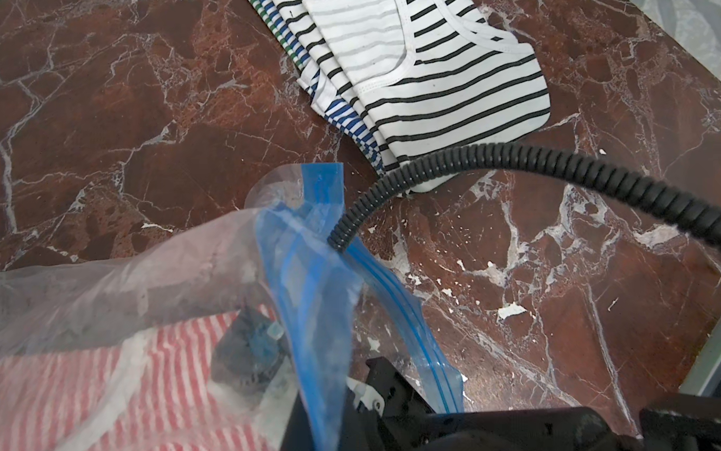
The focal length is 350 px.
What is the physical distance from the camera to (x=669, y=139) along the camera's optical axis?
43.4 cm

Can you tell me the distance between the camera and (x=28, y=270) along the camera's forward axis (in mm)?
272

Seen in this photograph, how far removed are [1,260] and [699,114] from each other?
73.6 cm

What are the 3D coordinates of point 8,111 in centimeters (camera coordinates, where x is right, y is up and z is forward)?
(-32.9, 9.8, 28.8)

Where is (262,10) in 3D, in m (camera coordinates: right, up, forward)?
(-0.106, 0.217, 0.353)

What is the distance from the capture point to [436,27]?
37.6 cm

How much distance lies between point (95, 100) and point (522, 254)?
438 mm

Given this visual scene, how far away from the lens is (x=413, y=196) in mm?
360

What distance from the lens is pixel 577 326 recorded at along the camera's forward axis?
1.203ft

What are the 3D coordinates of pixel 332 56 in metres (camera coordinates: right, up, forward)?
(-0.029, 0.159, 0.340)

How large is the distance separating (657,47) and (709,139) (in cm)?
11.9

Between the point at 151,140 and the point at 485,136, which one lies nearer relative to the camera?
the point at 151,140

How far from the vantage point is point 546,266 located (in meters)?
0.373

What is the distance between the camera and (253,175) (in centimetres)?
32.9

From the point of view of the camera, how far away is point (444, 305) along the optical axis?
0.344 meters

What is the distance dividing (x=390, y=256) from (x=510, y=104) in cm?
19.3

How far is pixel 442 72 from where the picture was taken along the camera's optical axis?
0.367m

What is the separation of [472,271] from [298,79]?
246 millimetres

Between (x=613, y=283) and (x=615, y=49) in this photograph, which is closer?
(x=613, y=283)

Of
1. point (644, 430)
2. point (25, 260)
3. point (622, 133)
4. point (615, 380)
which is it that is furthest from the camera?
point (622, 133)

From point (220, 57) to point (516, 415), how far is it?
1.195ft

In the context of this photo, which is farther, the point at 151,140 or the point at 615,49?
the point at 615,49

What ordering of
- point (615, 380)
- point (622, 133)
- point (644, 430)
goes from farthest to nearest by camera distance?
point (622, 133) → point (615, 380) → point (644, 430)
